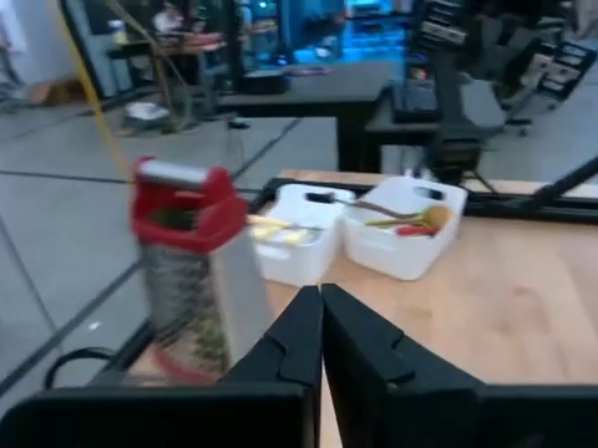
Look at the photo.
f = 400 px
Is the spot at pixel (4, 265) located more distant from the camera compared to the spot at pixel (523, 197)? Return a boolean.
True
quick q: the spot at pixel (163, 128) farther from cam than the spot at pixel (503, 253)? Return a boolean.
True
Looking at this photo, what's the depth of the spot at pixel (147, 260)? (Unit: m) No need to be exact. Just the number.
0.39
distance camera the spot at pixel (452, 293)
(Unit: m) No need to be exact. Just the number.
0.57
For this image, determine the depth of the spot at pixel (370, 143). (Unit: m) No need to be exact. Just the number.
1.12
